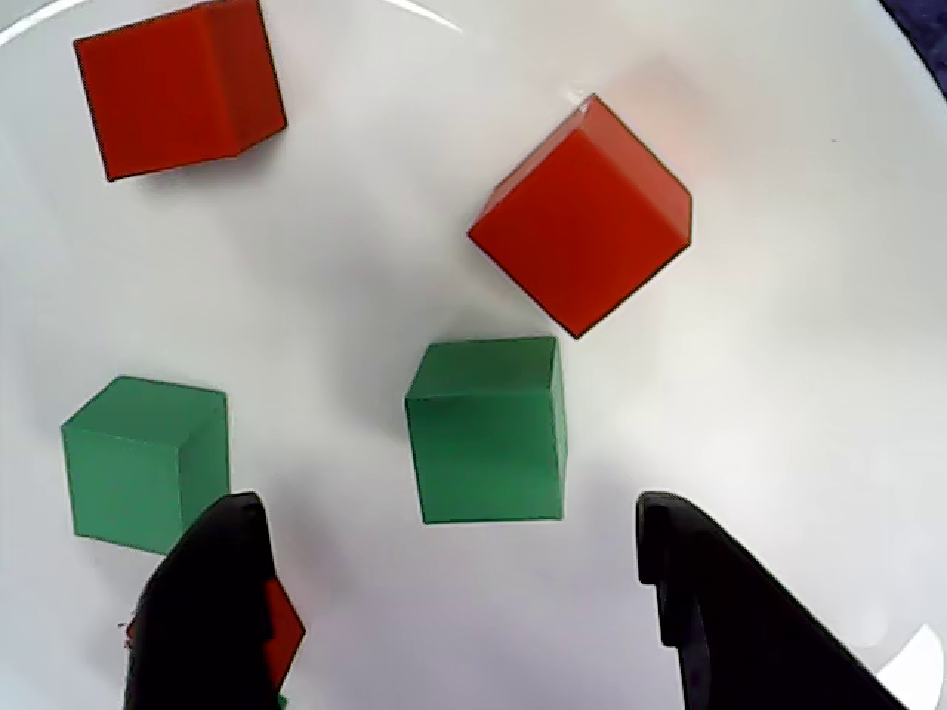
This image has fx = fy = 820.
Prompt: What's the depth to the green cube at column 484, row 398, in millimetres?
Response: Estimated at 108 millimetres.

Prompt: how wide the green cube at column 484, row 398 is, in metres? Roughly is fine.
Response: I'd put it at 0.02 metres.

